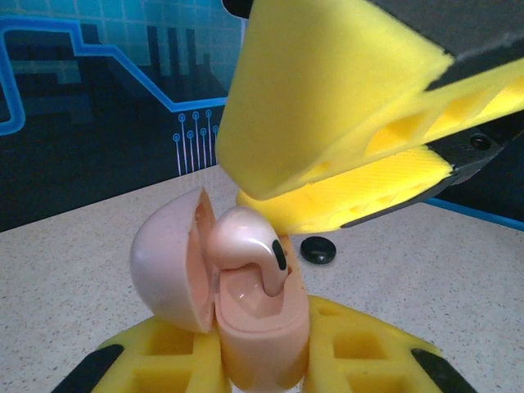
Would the lid be left of centre in a horizontally flipped copy of this image?
a: no b: yes
Answer: a: no
Which of the image's two halves, right or left, should you print if you want the lid out of the print?
a: left b: right
Answer: b: right
